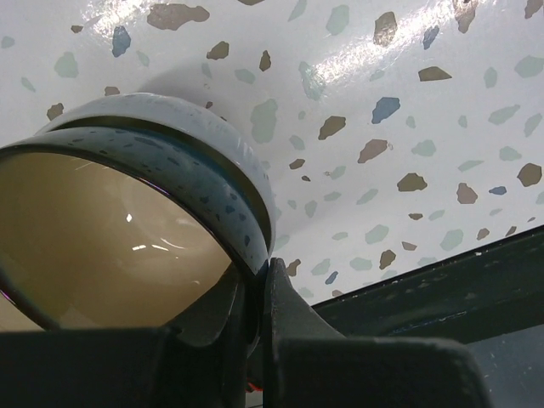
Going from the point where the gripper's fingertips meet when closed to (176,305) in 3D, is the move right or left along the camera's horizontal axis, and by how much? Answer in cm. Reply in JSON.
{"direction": "left", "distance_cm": 4.2}

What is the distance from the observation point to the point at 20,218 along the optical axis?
13.0cm

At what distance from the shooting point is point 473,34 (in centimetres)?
17.0

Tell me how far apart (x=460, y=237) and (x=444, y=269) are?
0.032 meters

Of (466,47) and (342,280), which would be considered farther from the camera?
(342,280)

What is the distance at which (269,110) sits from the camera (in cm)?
19.4

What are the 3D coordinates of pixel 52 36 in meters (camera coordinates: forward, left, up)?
(0.171, 0.118, 0.089)

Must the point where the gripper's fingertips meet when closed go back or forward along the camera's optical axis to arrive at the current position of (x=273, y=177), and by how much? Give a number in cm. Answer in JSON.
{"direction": "forward", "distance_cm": 7.1}

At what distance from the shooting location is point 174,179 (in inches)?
3.90

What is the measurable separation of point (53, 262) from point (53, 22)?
0.122 meters

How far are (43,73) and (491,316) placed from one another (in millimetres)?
378

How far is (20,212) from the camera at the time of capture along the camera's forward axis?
12.9 cm

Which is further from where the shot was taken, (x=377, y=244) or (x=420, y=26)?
(x=377, y=244)

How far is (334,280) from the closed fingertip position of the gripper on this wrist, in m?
0.142

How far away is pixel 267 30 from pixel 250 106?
0.136ft

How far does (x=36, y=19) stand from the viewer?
16.7cm

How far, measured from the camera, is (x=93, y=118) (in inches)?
4.53

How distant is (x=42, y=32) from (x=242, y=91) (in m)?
0.106

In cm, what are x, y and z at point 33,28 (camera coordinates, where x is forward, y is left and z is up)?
(16.9, 12.6, 9.2)

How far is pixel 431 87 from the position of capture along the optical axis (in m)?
0.186

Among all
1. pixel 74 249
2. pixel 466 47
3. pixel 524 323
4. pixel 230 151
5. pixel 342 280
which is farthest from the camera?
pixel 524 323

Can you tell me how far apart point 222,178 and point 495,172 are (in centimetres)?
19.2

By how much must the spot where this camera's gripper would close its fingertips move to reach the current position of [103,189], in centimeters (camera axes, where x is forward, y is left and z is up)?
(0.6, 7.3, 3.2)

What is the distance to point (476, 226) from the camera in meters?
0.242

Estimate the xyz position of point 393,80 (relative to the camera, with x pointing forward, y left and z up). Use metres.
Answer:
(0.184, -0.065, 0.071)

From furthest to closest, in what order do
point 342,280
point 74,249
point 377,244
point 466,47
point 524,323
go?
point 524,323, point 342,280, point 377,244, point 466,47, point 74,249

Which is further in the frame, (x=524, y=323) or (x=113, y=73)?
(x=524, y=323)
